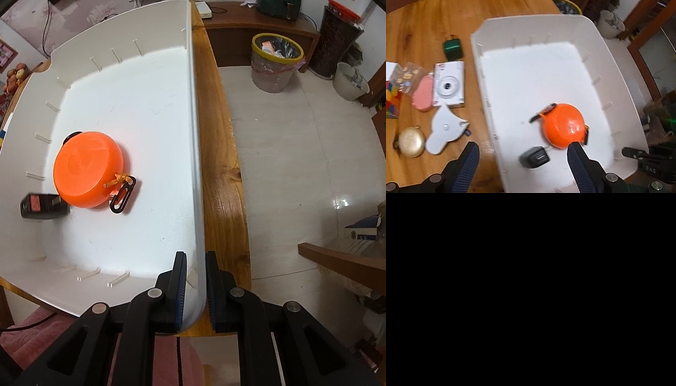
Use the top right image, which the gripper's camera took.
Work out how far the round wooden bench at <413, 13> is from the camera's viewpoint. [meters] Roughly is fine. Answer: ~0.35m.
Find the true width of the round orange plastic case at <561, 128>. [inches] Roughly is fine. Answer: ~3in.
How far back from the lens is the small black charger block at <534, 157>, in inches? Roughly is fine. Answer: ~9in.
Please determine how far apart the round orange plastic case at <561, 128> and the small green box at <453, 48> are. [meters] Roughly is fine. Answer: ~0.24m.
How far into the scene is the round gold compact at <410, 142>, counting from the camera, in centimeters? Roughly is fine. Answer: ~24cm.
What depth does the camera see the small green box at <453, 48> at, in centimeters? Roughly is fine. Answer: ~29cm.
